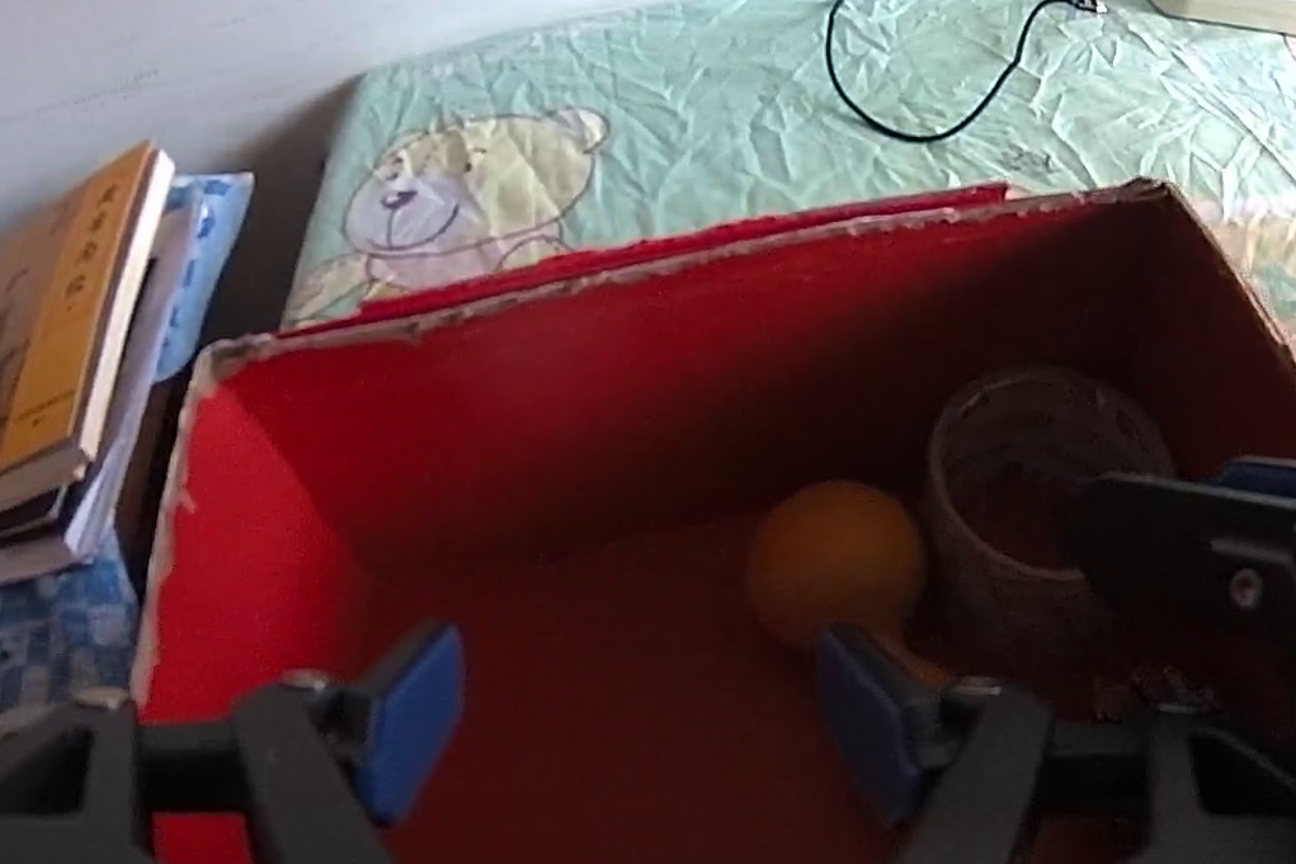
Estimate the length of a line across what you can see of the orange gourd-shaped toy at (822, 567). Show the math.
Real size ≈ 5.5 cm
Opposite edges: (743, 567), (927, 567)
Size in the image = 927 - 743 = 184 px
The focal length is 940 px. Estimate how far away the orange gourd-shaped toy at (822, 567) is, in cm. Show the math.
Distance from the camera = focal length * real size / size in the image = 940 * 5.5 / 184 = 28.1 cm
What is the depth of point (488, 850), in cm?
27.5
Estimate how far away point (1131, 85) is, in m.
0.48
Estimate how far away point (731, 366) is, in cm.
27.8
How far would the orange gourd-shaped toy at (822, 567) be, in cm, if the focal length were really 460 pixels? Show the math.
Distance from the camera = focal length * real size / size in the image = 460 * 5.5 / 184 = 13.8 cm
